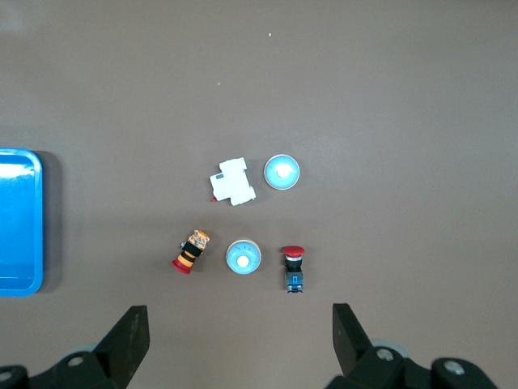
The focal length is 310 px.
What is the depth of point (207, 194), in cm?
57.9
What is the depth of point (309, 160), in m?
0.577
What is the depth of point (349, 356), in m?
0.120
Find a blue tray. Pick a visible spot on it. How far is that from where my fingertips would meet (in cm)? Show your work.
Where the fingertips would meet: pixel (240, 309), depth ≈ 16.4 cm
Blue tray: pixel (20, 166), depth ≈ 56.7 cm
Ahead = object depth - fingertip depth = 56.7 - 16.4 = 40.3 cm
Right of the fingertips ≈ -42.9 cm
Down from the fingertips ≈ -11.3 cm
Distance = √(ahead² + right² + down²) = √(40.3² + (-42.9)² + (-11.3)²) = 59.9 cm
